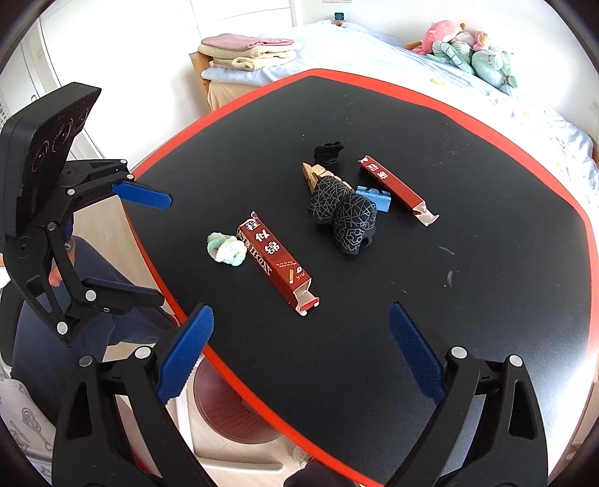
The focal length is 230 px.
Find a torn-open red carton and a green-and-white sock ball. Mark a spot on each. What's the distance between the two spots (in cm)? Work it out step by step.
Torn-open red carton: pixel (275, 262), depth ≈ 16.4 cm
Green-and-white sock ball: pixel (225, 249), depth ≈ 16.7 cm
Difference across the image ≈ 4.0 cm
Depth difference = 16.7 - 16.4 = 0.3 cm
Distance = sqrt(difference across the image^2 + depth difference^2) = sqrt(4.0^2 + 0.3^2) = 4.0 cm
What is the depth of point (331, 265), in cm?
17.5
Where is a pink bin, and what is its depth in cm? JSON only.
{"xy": [228, 408], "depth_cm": 40.7}
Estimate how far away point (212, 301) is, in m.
0.167
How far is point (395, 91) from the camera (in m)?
0.342
